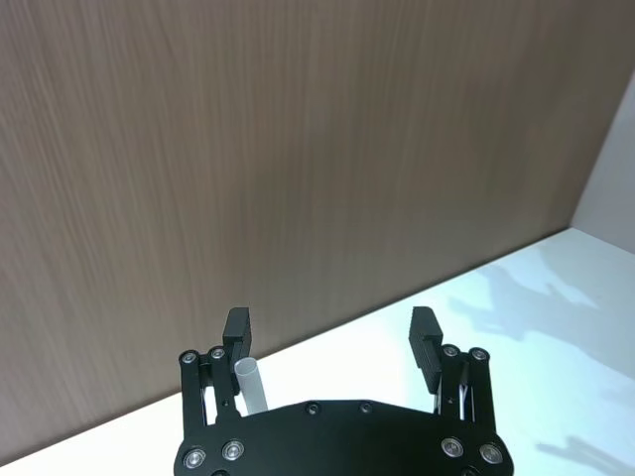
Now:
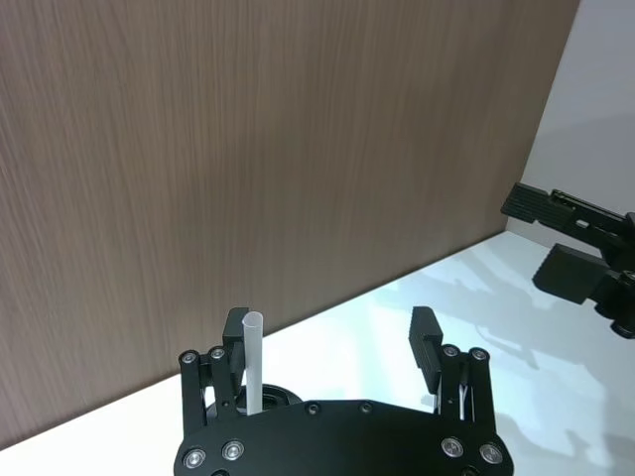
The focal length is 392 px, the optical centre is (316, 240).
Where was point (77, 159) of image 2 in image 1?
[127, 170]
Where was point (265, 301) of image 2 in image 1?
[310, 303]
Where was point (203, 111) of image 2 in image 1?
[251, 115]
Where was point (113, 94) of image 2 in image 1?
[161, 103]
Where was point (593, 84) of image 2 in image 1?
out of view
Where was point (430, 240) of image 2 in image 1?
[486, 238]
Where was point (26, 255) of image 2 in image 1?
[80, 264]
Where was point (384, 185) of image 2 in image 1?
[439, 184]
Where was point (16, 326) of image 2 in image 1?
[73, 330]
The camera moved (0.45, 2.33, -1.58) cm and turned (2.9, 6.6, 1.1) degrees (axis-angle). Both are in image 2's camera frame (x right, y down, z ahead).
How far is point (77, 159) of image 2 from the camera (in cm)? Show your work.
In image 1: (127, 170)
Lens distortion: small
Without the rotation = (127, 170) rotated by (-2.9, -6.6, -1.1) degrees = (68, 191)
Parallax in y = 191 - 159 = 32 px
Pixels from centre = 191 - 240 = -49 px
Depth = (focal length · move down - pixels from centre · move ahead) / parallax = (392 · 2.33 - (-49) · (-1.58)) / 32 = (913.36 - 77.42) / 32 = 835.94 / 32 = 26.1 cm
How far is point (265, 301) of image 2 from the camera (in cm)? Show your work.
In image 1: (310, 303)
Lens distortion: small
Without the rotation = (310, 303) rotated by (-2.9, -6.6, -1.1) degrees = (266, 325)
Parallax in y = 325 - 301 = 24 px
Pixels from centre = 325 - 240 = 85 px
Depth = (focal length · move down - pixels from centre · move ahead) / parallax = (392 · 2.33 - 85 · (-1.58)) / 24 = (913.36 - (-134.3)) / 24 = 1047.66 / 24 = 43.7 cm
